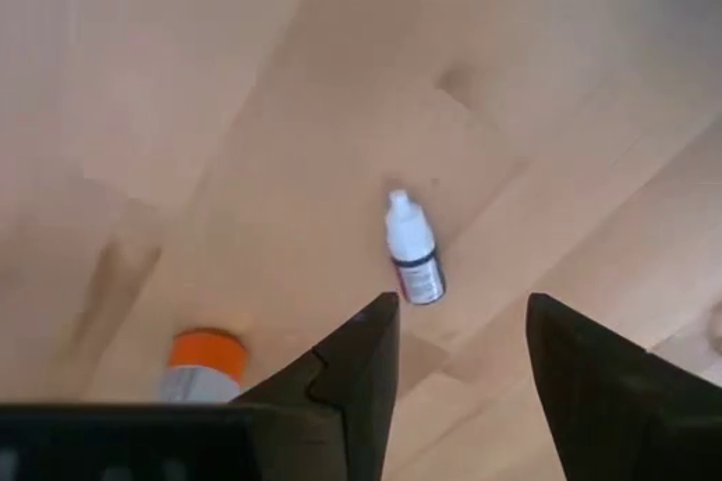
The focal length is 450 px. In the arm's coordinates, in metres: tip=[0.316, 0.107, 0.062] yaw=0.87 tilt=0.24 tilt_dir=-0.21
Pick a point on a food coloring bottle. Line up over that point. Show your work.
Food coloring bottle: pixel (414, 262)
Going straight down, the gripper lands at: (422, 191)
Error right in the picture ≈ -0.005 m
Error up in the picture ≈ -0.022 m
Picture right, in the arm's axes = (cos(yaw), sin(yaw)) = (cos(0.87), sin(0.87)) = (0.645, 0.764)
Picture up, in the arm's axes = (-sin(yaw), cos(yaw)) = (-0.764, 0.645)
Move = error right · picture right + error up · picture up = -0.005 · (0.645, 0.764) + (-0.022) · (-0.764, 0.645) = (0.014, -0.018) m
New position = tip + move = (0.316, 0.107) + (0.014, -0.018) = (0.330, 0.089) m
Length of the move = √(0.014² + (-0.018)²) = 0.023 m
Lined up before the move (within 0.02 m)? 0.023 ≥ 0.02, so no
